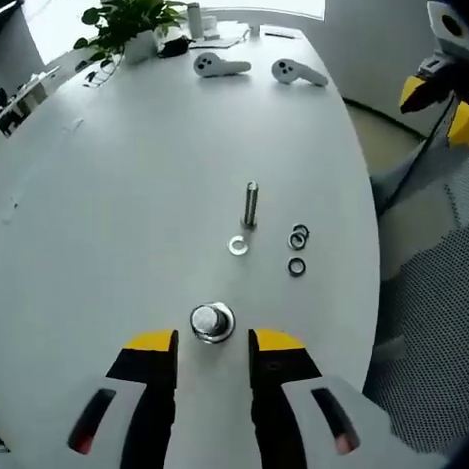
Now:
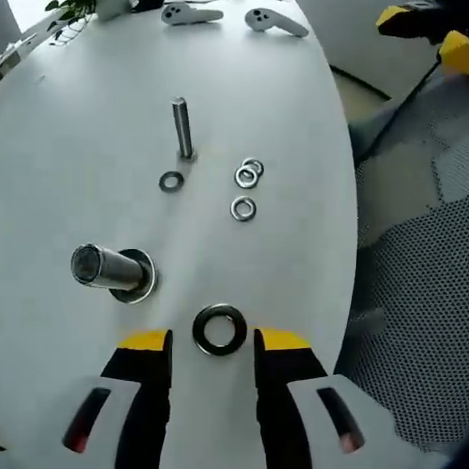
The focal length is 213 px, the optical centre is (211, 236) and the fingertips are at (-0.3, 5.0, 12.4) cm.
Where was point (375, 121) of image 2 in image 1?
[394, 176]
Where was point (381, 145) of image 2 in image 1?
[400, 195]
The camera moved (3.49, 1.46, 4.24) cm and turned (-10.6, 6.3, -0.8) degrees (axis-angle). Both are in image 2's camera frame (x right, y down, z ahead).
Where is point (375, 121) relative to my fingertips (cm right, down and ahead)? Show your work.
Match in image 1: (394, 176)
Lens distortion: too large to triangulate
Depth by eye ≈ 15.4 cm
Right of the camera ≈ 17.9 cm
Down from the camera ≈ -12.6 cm
From the fingertips = (right, down, depth) - fingertips = (17.9, -12.6, 15.4) - (-0.3, 5.0, 12.4) = (18.2, -17.6, 3.0) cm
Between the fingers? no
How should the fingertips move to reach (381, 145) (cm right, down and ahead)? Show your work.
Match in image 1: (400, 195)
Lens distortion: too large to triangulate
Depth by eye ≈ 15.7 cm
Right of the camera ≈ 18.2 cm
Down from the camera ≈ -9.8 cm
From the fingertips = (right, down, depth) - fingertips = (18.2, -9.8, 15.7) - (-0.3, 5.0, 12.4) = (18.5, -14.8, 3.3) cm
Between the fingers? no
